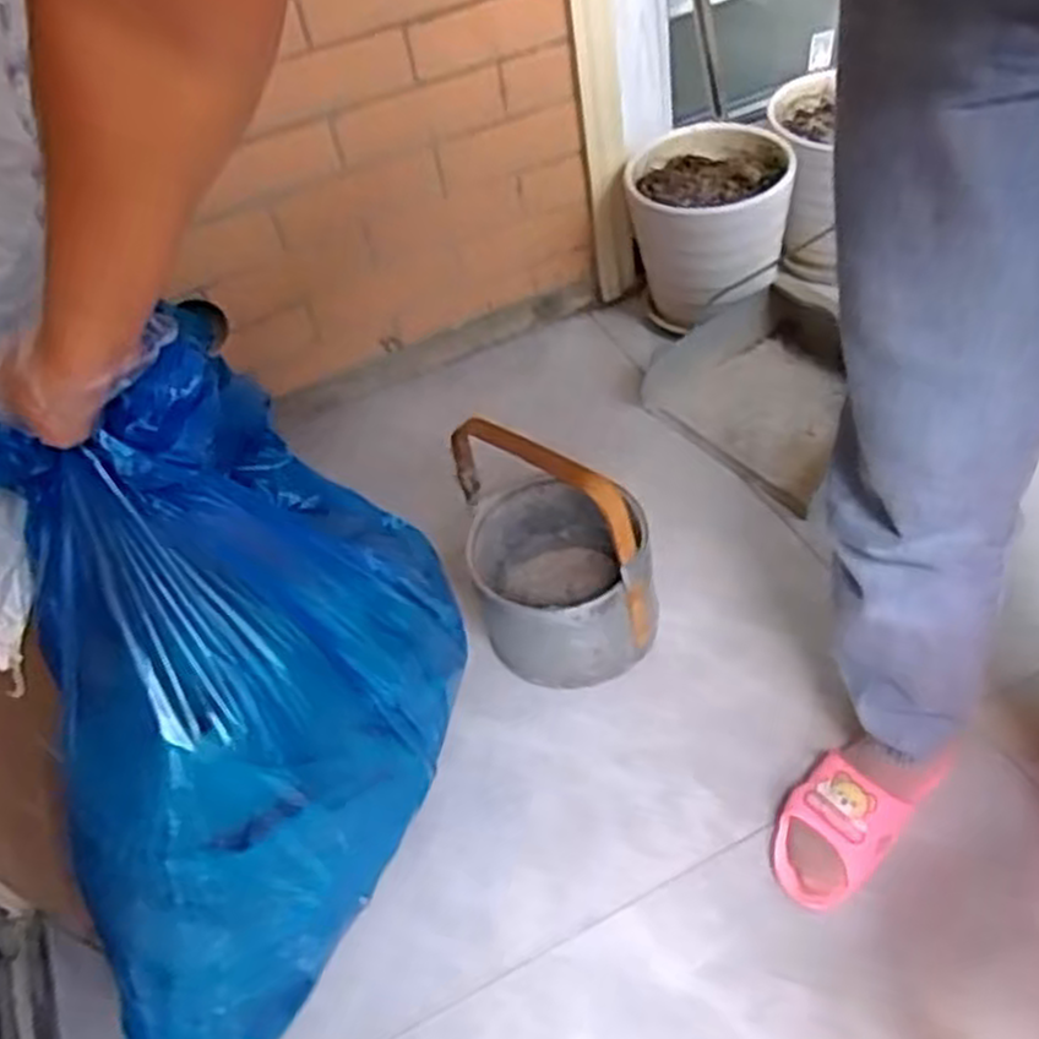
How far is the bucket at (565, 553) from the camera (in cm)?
93.9
